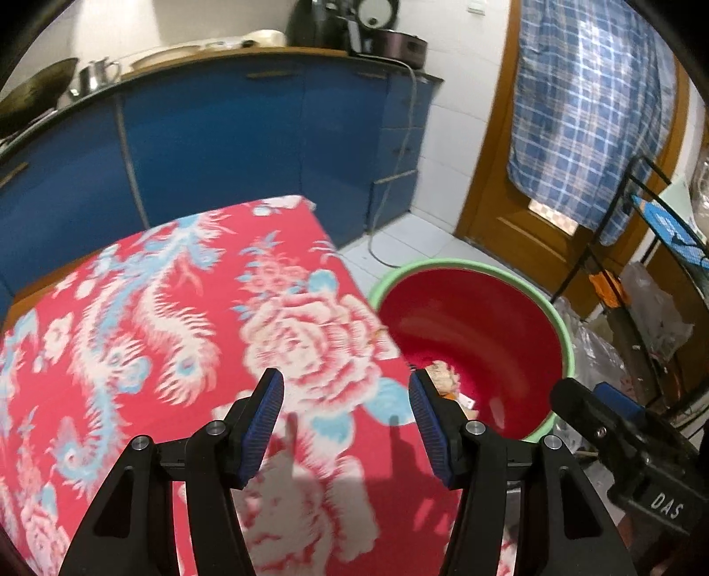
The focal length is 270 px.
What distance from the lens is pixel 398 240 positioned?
1.280 meters

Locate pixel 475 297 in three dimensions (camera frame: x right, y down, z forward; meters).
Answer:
(0.179, -0.006, 0.356)

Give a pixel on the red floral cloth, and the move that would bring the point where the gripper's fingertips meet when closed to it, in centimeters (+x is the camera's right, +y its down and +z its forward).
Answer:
[177, 310], offset (-15.8, -2.7, 8.7)

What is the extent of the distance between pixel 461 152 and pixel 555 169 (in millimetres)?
462

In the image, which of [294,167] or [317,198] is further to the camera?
[317,198]

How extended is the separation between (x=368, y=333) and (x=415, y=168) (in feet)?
4.284

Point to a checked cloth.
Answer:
(589, 110)

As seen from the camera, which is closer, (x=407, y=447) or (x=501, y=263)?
(x=407, y=447)

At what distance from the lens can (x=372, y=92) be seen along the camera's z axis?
72.9cm

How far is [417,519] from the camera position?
0.126 metres

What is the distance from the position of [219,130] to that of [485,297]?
62.5 cm

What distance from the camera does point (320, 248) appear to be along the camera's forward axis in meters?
0.288

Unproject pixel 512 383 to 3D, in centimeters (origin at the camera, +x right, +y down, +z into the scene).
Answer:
(24.7, 12.2, 34.6)

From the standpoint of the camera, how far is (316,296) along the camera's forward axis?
9.51 inches

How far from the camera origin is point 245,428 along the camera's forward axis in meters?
0.075

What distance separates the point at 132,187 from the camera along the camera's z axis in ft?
1.291

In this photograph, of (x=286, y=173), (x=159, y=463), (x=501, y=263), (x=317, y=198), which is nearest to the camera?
(x=159, y=463)

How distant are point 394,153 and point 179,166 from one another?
88.4 centimetres

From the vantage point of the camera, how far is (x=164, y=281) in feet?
0.789
